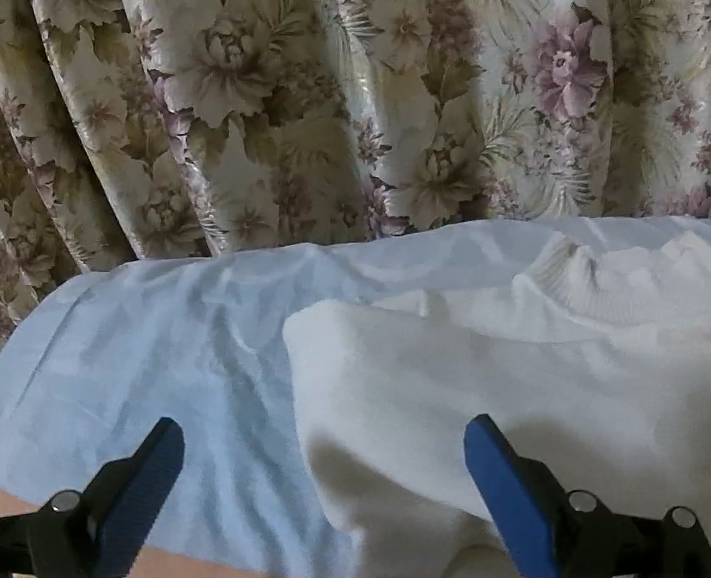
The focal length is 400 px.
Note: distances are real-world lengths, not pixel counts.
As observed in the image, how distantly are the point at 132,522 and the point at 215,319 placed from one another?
0.640 ft

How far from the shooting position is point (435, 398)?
0.150 meters

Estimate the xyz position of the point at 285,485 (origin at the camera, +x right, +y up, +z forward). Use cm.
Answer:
(-3.0, -8.7, 16.2)

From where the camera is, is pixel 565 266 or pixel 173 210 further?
pixel 173 210

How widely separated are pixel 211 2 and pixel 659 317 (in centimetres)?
49.6

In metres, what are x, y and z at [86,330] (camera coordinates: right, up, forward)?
(-0.214, -0.031, 0.268)

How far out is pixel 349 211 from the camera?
1.945 feet

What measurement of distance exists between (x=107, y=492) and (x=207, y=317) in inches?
7.82

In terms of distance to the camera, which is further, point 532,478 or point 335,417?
point 335,417

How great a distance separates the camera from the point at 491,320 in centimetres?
21.1

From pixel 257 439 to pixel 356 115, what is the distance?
1.276ft

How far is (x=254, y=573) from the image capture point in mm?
129

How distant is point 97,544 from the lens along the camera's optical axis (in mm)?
55

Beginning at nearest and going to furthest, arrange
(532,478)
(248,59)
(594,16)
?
(532,478), (594,16), (248,59)

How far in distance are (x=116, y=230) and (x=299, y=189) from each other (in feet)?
0.949

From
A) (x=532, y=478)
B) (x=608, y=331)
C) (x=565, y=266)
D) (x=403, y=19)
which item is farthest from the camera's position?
(x=403, y=19)

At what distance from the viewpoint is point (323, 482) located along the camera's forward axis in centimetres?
13.7

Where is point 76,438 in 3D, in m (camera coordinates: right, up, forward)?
(-0.171, -0.092, 0.192)

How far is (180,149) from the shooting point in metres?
0.408

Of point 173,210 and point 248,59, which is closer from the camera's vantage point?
point 248,59

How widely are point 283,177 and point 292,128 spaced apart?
0.067 metres

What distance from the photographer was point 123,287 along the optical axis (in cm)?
30.3

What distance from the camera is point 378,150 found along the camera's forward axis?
452 mm
